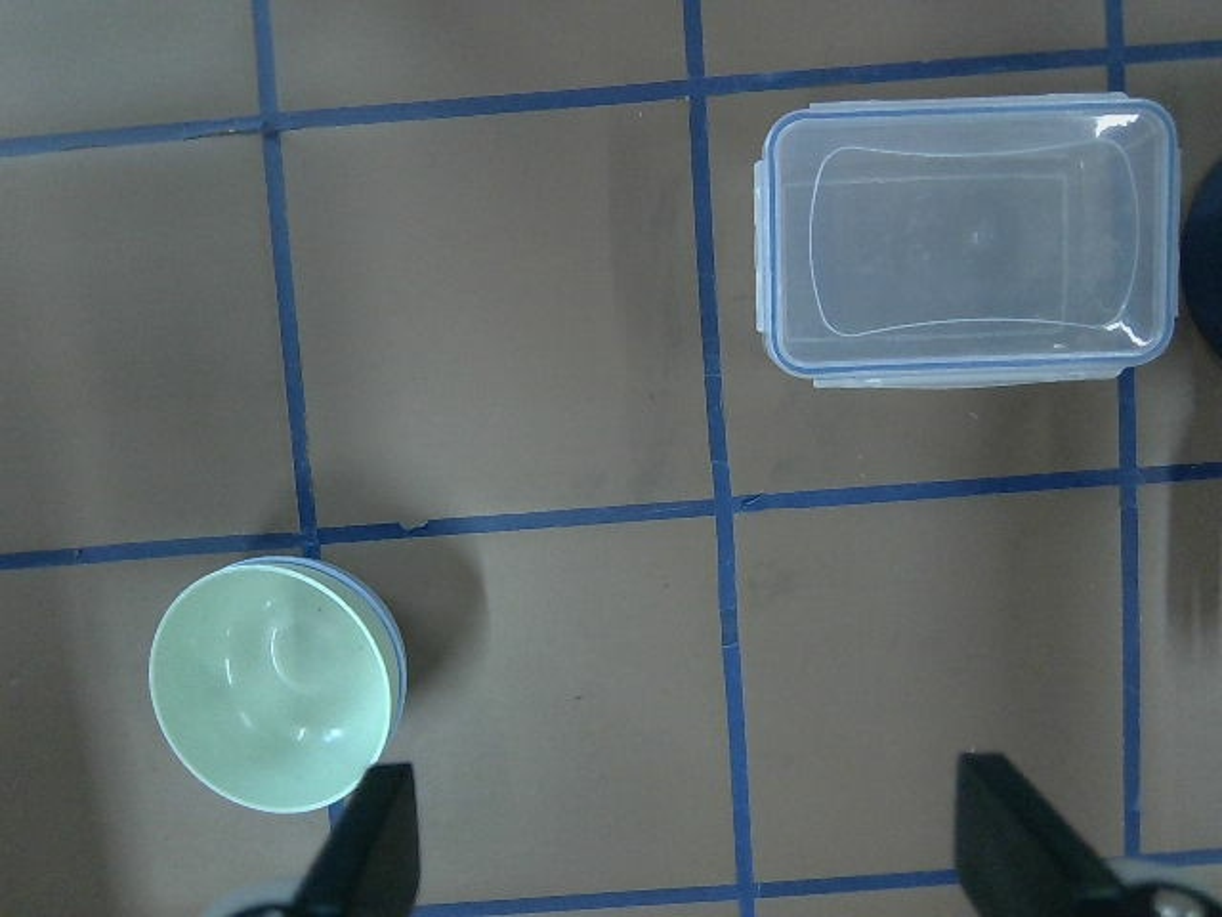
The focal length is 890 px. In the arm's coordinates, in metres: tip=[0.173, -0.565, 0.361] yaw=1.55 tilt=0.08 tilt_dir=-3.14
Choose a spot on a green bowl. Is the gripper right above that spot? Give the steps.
Green bowl: at (277, 677)
Where the gripper would land: (643, 543)
Gap right in the picture ~ -0.217 m
Gap up in the picture ~ -0.073 m
Picture right, in the arm's axes = (cos(yaw), sin(yaw)) = (cos(1.55), sin(1.55)) = (0.021, 1.000)
Picture up, in the arm's axes = (-sin(yaw), cos(yaw)) = (-1.000, 0.021)
Move = gap right * picture right + gap up * picture up = -0.217 * (0.021, 1.000) + (-0.073) * (-1.000, 0.021) = (0.068, -0.219) m
Target = tip + move = (0.173, -0.565) + (0.068, -0.219) = (0.241, -0.784) m
Distance to move = sqrt(0.068**2 + (-0.219)**2) = 0.229 m
Lined up (within 0.02 m)? 0.229 >= 0.02, so no
